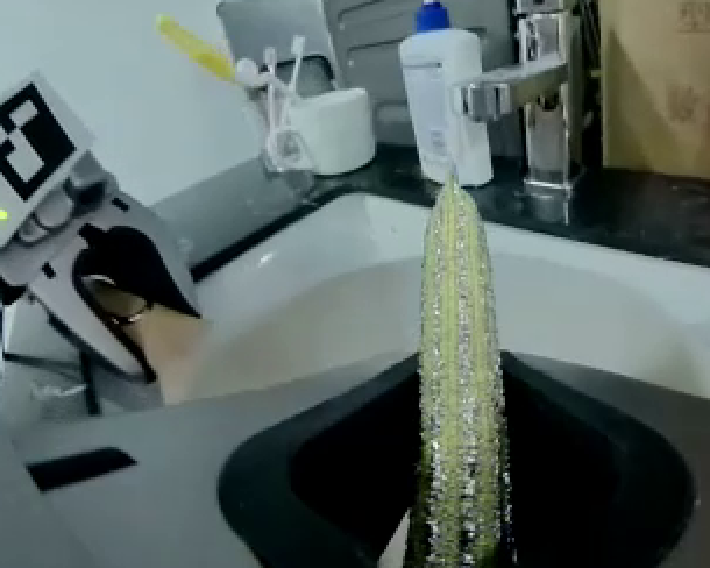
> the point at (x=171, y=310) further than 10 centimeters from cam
yes
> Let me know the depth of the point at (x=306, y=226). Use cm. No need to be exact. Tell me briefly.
39 centimeters from the camera.
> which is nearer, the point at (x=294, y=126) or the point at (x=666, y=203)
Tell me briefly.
The point at (x=666, y=203) is closer to the camera.
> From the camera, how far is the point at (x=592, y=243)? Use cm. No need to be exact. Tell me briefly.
It's about 21 centimeters away.
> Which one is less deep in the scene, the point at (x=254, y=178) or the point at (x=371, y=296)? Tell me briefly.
The point at (x=371, y=296) is nearer the lens.
